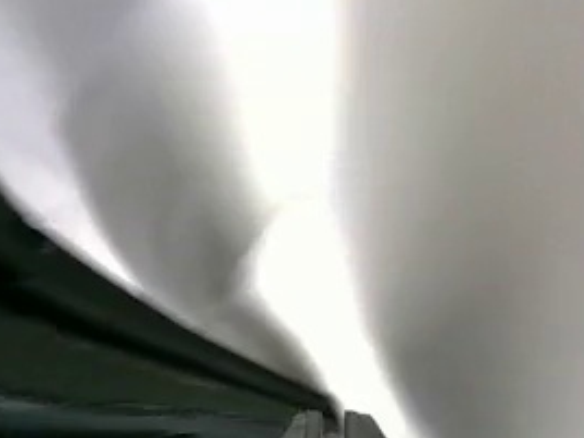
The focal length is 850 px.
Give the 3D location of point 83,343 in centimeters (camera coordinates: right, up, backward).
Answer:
(-4.0, -2.4, -16.3)

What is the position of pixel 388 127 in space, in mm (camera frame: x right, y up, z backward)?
(17, 16, -147)

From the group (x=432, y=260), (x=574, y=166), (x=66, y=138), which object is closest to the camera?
(x=574, y=166)

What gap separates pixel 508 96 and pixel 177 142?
10.7 cm

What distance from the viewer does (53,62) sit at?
243 mm

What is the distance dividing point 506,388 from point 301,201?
5.9cm

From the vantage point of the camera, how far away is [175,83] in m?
0.200

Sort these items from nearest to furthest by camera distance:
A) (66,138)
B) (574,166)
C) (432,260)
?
(574,166) → (432,260) → (66,138)

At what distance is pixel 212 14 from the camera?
17.9cm

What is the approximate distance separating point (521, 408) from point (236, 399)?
60mm

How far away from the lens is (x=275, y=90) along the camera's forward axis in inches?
6.78

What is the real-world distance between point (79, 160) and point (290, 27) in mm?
118

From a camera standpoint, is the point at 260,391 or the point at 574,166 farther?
the point at 260,391

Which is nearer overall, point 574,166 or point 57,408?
point 574,166

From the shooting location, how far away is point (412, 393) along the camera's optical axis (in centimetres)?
17.3

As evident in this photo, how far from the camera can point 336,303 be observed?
18.5 centimetres

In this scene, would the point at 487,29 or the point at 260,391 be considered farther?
the point at 260,391

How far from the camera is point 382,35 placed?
140mm

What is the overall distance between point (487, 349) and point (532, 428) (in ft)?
0.055

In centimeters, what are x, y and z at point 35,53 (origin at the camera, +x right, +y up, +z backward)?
(-7.1, 4.6, -24.8)

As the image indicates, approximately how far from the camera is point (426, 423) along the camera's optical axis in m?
0.174

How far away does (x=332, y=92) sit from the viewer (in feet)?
0.519

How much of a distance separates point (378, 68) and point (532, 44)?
0.034m
